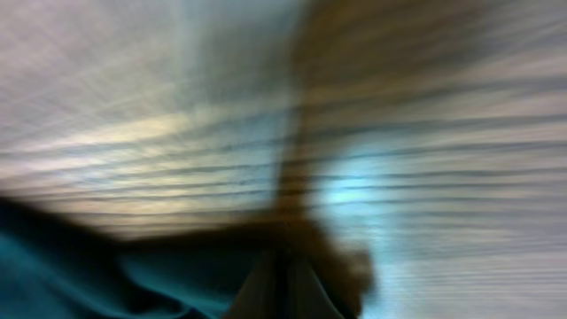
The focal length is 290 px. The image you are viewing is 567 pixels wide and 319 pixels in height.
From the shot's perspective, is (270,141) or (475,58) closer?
(475,58)

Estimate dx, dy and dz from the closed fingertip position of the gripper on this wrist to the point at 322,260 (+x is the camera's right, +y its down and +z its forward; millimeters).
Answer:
(18, 8, 25)

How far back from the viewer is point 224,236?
0.119m

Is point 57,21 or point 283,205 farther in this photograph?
point 283,205

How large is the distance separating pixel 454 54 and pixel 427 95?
1.0 cm

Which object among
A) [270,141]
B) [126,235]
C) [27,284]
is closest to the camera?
[270,141]

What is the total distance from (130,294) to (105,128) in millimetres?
97

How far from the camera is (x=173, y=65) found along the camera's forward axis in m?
0.072

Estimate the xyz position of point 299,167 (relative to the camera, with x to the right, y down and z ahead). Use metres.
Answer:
(0.006, 0.003, 0.088)

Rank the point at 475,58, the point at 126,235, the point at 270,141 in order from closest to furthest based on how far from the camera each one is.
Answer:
the point at 475,58 → the point at 270,141 → the point at 126,235

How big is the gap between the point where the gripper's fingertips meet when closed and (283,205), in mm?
19

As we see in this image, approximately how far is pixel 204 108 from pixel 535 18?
0.075 metres

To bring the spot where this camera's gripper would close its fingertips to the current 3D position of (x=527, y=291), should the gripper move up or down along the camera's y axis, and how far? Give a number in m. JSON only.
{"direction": "down", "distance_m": 0.019}

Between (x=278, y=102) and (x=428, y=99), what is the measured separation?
36 mm

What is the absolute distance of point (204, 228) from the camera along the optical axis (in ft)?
0.385

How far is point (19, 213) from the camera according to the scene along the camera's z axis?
130 millimetres

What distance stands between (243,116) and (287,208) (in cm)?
3.9

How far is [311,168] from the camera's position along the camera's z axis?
88 mm

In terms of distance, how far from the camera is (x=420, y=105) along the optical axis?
69 millimetres

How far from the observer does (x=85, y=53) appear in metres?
0.073

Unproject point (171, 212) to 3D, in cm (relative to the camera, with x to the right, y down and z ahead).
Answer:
(-4.3, 2.1, 11.3)

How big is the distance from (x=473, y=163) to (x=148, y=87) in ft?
0.298

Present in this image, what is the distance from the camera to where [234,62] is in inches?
2.72

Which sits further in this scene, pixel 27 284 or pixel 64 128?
pixel 27 284

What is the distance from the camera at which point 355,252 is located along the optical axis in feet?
0.371

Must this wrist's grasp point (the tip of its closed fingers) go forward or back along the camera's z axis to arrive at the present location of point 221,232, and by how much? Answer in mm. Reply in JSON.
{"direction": "forward", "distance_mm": 23}

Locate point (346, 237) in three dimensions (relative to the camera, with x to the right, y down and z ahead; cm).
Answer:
(2.5, 3.0, 10.8)
